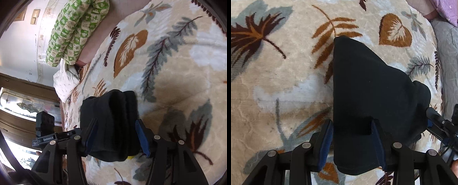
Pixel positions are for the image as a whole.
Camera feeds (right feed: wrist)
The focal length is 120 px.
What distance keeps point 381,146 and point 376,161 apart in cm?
7.9

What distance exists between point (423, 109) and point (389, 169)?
0.557 feet

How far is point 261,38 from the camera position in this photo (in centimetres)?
12.1

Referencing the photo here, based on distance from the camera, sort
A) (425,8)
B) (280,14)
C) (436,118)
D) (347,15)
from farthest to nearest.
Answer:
(425,8) → (347,15) → (436,118) → (280,14)

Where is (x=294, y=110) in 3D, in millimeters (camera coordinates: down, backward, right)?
(22, -139, -61)

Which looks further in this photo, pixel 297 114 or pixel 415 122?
pixel 415 122

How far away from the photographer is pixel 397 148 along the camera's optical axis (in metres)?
0.071

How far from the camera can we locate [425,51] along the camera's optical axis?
339 mm

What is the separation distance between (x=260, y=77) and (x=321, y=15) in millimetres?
132

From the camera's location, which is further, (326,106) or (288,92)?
(326,106)

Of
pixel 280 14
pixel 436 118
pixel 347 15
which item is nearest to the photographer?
pixel 280 14

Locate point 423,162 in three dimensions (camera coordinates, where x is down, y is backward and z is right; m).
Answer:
(0.049, -0.059, 0.054)

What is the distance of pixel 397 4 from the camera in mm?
295

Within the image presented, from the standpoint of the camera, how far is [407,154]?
0.208 feet

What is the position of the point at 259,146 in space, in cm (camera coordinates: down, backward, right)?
(6.6, -11.0, -10.6)

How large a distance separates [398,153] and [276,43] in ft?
0.581

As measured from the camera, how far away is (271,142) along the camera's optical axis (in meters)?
0.119

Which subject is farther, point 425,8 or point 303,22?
point 425,8

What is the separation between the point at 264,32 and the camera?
0.401ft

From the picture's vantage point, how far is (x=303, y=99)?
0.480ft

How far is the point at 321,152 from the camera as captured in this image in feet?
0.248

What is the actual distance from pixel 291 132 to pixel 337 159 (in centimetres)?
6.5

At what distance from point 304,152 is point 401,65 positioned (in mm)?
267
